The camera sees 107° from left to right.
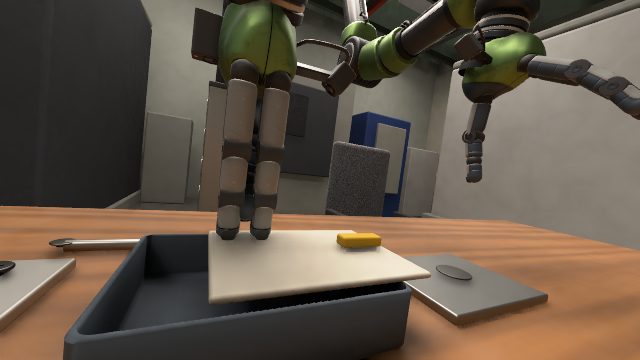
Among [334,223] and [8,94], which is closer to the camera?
[334,223]

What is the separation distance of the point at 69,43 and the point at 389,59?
98.44 inches

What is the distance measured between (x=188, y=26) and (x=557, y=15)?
23.931 ft

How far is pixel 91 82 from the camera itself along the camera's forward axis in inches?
84.40

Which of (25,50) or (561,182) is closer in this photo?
(25,50)

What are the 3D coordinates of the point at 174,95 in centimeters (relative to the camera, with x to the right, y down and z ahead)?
(-280.1, -162.6, 460.8)

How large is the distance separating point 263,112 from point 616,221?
3.797m

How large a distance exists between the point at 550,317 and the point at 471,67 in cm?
28.9

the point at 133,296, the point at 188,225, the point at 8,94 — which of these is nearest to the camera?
the point at 133,296

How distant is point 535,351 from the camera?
0.493 ft

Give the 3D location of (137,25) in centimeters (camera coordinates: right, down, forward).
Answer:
(-242.9, -205.7, 318.7)

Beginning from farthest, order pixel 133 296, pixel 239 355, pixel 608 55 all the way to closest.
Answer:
pixel 608 55 → pixel 133 296 → pixel 239 355

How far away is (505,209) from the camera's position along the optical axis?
3.304 metres

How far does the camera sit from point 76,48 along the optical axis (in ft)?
6.121

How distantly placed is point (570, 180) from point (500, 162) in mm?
776

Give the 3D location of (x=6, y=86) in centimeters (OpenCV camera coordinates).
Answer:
(-197.2, -58.8, 150.6)

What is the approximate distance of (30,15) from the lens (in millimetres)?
1518

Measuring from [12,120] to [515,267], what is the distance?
2.582 meters

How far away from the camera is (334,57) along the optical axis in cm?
593.1

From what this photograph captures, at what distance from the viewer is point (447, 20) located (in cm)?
36.9

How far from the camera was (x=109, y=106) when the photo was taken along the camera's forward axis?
2569 millimetres

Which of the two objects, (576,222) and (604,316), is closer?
(604,316)

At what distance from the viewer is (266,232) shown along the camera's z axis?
0.569 feet
